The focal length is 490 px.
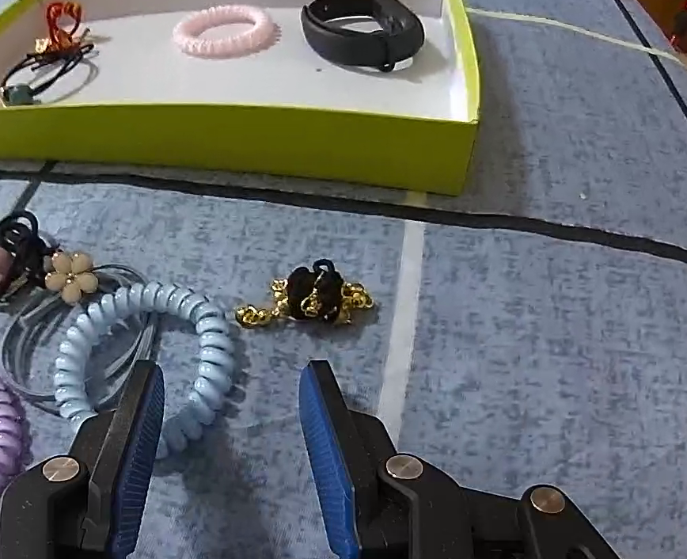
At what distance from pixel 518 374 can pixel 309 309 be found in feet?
0.21

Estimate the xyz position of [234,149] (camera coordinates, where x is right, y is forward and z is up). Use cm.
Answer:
(-3.7, 16.3, 4.6)

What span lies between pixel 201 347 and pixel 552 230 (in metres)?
0.12

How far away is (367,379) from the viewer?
0.13m

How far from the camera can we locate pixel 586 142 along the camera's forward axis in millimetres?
189

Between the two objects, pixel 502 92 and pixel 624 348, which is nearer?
pixel 624 348

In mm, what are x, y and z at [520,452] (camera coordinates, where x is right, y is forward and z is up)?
(50, 121, -46)

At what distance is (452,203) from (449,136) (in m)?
0.03

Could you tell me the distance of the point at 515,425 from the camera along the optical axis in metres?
0.12

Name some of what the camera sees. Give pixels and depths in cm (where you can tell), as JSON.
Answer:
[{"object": "green tray", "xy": [200, 134], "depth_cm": 15.9}, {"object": "black band", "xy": [362, 29]}, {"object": "blue coil tie", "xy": [153, 356]}, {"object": "gold-black charm", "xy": [311, 301], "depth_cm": 13.5}, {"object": "pink coil tie", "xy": [225, 32]}, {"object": "red-gold knot", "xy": [62, 28]}]

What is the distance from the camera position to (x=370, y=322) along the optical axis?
0.14 m

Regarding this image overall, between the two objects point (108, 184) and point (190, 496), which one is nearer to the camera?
point (190, 496)

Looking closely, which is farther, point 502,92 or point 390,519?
point 502,92

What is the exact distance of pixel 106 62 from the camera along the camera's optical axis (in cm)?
22.4

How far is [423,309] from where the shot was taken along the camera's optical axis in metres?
0.15

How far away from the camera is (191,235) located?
0.16 m

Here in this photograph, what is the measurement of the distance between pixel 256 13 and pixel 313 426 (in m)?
0.22

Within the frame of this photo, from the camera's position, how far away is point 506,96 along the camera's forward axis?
0.21m
